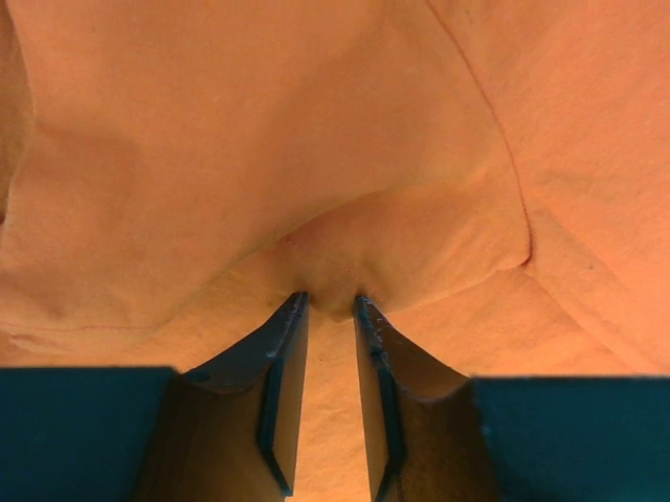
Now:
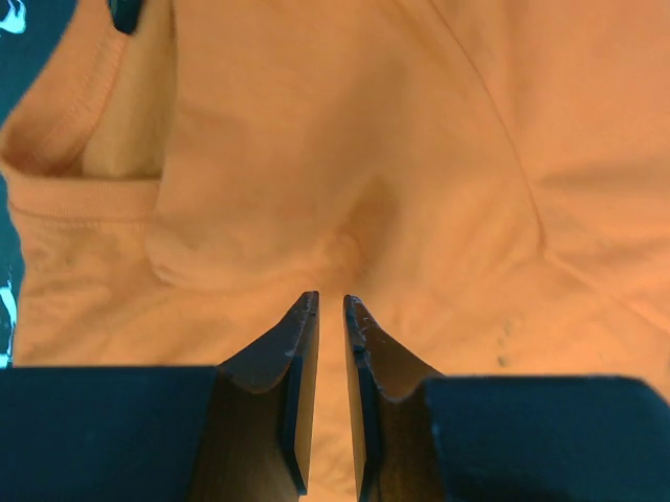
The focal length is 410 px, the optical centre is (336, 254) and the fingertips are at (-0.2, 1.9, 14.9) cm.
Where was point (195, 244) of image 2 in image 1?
[61, 306]
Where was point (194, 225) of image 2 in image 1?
[61, 282]
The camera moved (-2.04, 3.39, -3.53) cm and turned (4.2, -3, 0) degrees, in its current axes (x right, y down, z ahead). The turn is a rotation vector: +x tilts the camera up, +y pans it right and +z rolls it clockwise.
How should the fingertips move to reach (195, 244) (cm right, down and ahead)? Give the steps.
Match in image 1: (61, 306)
Lens distortion: small
Corrected for the turn = (61, 306) rotated by (-4.2, 3, 0) degrees = (88, 335)
Shift in x = 88 - 195 = -107 px
Pixels from centre = 88 - 336 = -248 px
Depth = (focal length × move right - pixels from centre × move ahead) / shift = (410 × (-2.04) - (-248) × (-3.53)) / (-107) = (-836.4 - 875.44) / (-107) = -1711.84 / (-107) = 16.0 cm
Right of the camera = (x - centre x) × depth / focal length = (195 - 336) × 16.0 / 410 = -5.5 cm
Down from the camera = (y - centre y) × depth / focal length = (244 - 254) × 16.0 / 410 = -0.4 cm
From the fingertips = (right, down, depth) - fingertips = (-5.5, -0.4, 16.0) - (-0.2, 1.9, 14.9) = (-5.3, -2.3, 1.1) cm
Is that point where the fingertips would close? no
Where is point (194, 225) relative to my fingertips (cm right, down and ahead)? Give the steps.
Match in image 1: (61, 282)
Lens distortion: small
Corrected for the turn = (61, 282) rotated by (-4.2, 3, 0) degrees = (89, 311)
Shift in x = 89 - 194 = -105 px
Pixels from centre = 89 - 336 = -247 px
Depth = (focal length × move right - pixels from centre × move ahead) / shift = (410 × (-2.04) - (-247) × (-3.53)) / (-105) = (-836.4 - 871.91) / (-105) = -1708.31 / (-105) = 16.3 cm
Right of the camera = (x - centre x) × depth / focal length = (194 - 336) × 16.3 / 410 = -5.6 cm
Down from the camera = (y - centre y) × depth / focal length = (225 - 254) × 16.3 / 410 = -1.2 cm
From the fingertips = (right, down, depth) - fingertips = (-5.6, -1.2, 16.3) - (-0.2, 1.9, 14.9) = (-5.4, -3.1, 1.4) cm
Is that point where the fingertips would close? no
